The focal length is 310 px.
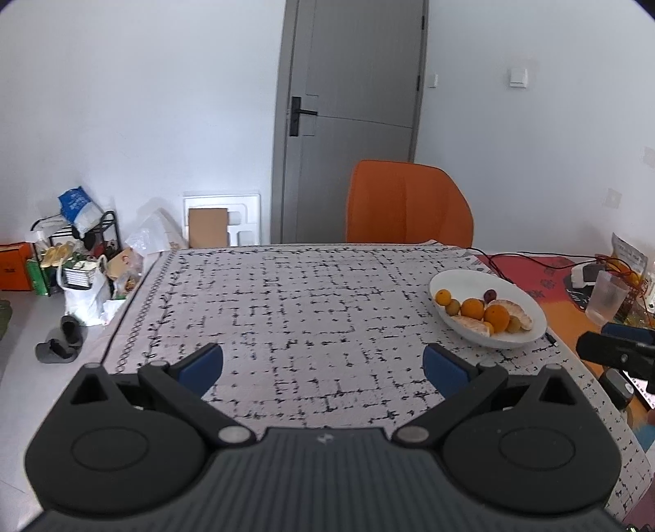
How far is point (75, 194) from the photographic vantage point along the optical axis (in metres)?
1.337

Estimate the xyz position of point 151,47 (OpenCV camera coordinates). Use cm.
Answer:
(-98.8, -128.8, 116.5)

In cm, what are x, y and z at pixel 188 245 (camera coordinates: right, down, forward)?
(-81.4, -16.3, 168.7)

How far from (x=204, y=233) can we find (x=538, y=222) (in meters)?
1.723

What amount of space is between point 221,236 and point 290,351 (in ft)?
5.057

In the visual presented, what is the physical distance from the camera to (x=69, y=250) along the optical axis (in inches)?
55.60

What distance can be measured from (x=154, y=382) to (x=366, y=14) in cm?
204.5

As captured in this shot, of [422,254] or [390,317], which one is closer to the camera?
[390,317]

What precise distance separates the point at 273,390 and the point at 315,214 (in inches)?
65.03

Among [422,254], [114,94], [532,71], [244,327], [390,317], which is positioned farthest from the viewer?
[114,94]

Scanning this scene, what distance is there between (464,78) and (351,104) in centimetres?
68.2

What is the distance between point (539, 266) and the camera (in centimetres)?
69.2

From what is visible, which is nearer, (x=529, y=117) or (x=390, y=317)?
(x=390, y=317)

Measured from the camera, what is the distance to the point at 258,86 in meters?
1.458

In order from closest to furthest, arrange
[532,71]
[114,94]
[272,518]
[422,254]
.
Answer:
[272,518], [422,254], [532,71], [114,94]

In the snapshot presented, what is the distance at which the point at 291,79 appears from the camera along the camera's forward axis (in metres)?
1.464

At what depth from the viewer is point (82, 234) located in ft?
4.465

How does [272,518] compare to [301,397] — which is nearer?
[272,518]

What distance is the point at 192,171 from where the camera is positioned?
63.15 inches

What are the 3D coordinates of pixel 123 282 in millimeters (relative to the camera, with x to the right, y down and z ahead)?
(-1150, 57, 1464)

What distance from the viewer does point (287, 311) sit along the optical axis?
42.5 centimetres

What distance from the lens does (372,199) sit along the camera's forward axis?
2.847 feet

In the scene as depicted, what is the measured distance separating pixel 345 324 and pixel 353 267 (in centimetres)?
17.3
